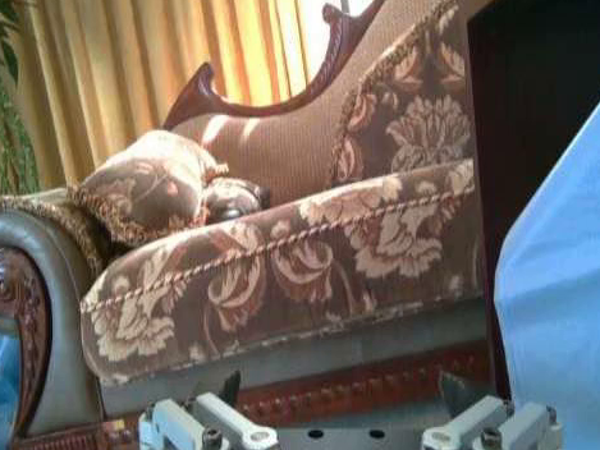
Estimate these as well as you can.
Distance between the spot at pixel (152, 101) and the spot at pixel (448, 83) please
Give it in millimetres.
1798 mm

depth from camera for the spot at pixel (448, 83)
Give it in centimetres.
146.8 cm

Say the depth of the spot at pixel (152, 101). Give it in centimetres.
256.5 cm

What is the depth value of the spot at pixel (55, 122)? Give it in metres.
2.612 m

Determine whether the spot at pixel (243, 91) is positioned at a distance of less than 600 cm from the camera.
Yep

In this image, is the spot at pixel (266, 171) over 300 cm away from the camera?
Nope

